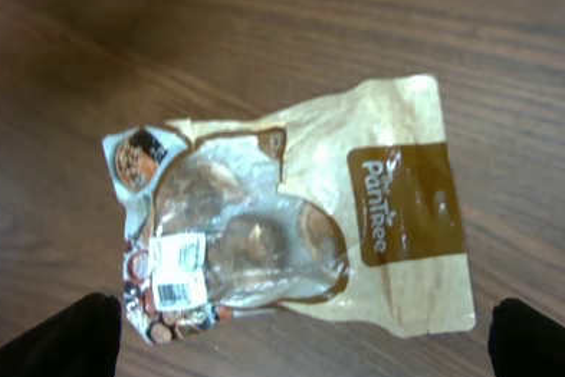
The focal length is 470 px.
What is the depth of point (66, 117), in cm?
36.8
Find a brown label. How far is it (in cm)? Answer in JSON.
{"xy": [409, 217], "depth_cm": 28.4}
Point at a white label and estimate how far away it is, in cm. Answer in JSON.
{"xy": [178, 249], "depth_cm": 30.1}
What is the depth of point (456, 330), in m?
0.277
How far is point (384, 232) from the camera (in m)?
0.284
